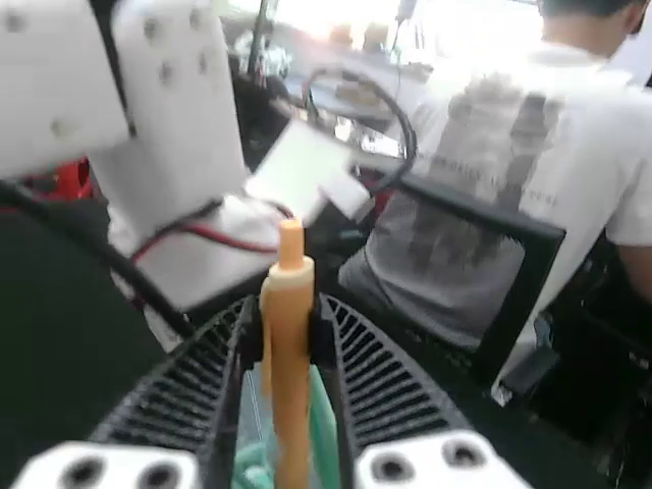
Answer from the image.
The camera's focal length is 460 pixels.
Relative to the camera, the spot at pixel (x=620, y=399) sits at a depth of 52.6 inches.
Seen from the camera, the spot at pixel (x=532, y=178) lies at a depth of 23.2 inches.
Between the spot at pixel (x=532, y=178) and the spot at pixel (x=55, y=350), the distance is 21.9 inches.
